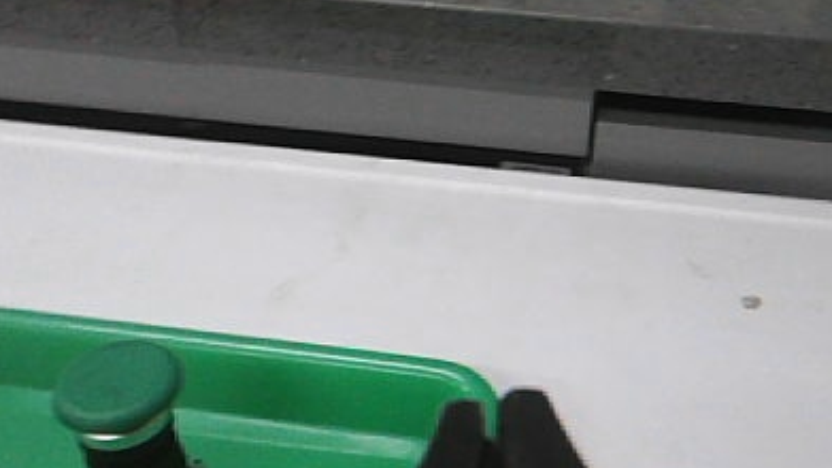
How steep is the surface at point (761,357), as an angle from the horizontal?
Approx. 0 degrees.
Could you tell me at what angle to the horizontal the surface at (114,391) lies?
Approx. 2 degrees.
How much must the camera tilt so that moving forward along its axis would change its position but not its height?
Approx. 36 degrees.
